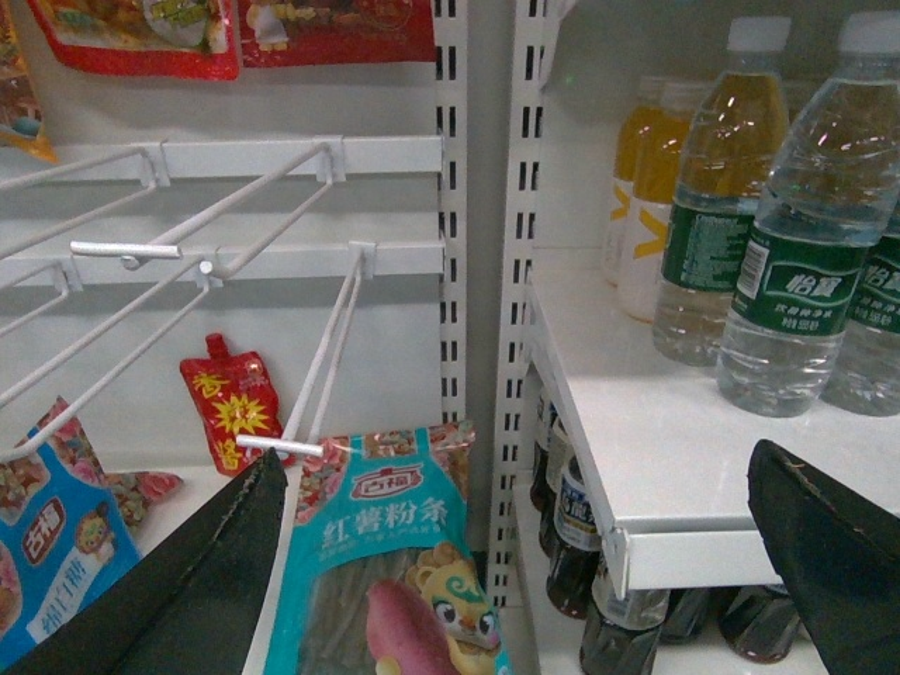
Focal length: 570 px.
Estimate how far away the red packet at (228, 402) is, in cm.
63.8
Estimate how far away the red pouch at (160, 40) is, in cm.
42.8
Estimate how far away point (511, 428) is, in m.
0.690
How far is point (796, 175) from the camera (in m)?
0.299
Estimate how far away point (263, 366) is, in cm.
60.9
